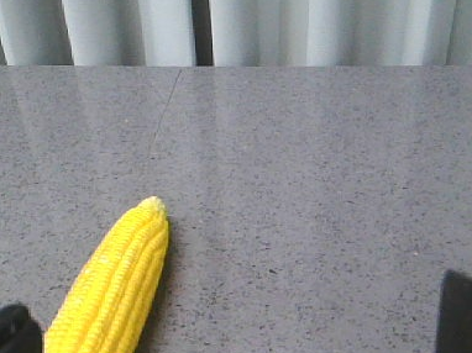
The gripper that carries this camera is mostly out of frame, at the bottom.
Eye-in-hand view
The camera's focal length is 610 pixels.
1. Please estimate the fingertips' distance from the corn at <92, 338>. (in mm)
Roughly 236 mm.
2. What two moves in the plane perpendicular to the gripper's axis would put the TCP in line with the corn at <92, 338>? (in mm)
Left 80 mm, down 128 mm.
